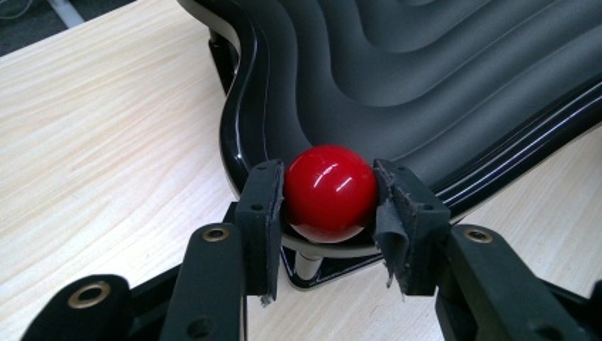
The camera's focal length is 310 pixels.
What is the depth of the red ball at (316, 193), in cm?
9.4
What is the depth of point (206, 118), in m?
0.29
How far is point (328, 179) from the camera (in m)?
0.09
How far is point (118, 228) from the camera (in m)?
0.23
